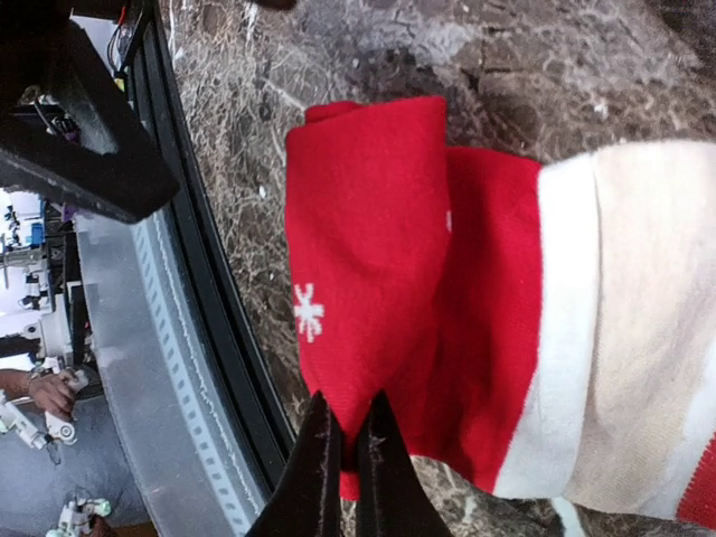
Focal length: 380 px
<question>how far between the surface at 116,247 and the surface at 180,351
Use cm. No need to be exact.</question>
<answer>About 18cm.</answer>
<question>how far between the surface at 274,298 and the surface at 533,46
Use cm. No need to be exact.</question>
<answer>About 12cm.</answer>
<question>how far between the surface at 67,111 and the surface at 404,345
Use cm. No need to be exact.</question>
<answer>About 10cm.</answer>
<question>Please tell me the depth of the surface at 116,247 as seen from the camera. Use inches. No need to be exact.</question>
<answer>The surface at 116,247 sits about 13in away.</answer>
